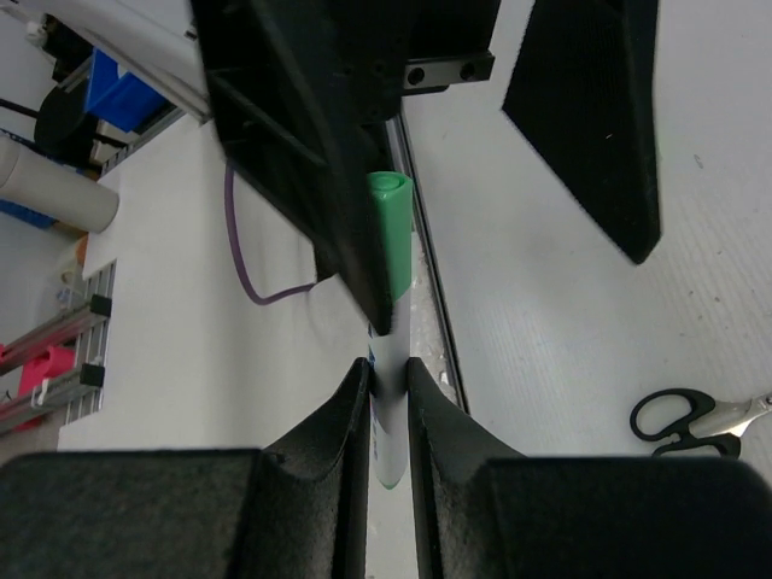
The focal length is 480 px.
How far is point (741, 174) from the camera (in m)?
0.326
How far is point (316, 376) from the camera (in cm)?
46.2
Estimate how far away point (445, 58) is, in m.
0.160
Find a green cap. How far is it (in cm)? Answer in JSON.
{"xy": [392, 187], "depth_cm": 10.4}
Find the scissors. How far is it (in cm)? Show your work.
Pixel: (714, 422)
Endpoints: (699, 447), (701, 392)
Apparent span = sqrt((701 - 699)^2 + (447 - 392)^2) = 55 px
True span ≈ 3.3 cm
Distance from the camera = focal length * true span / apparent span = 480 * 3.3 / 55 = 28.8 cm
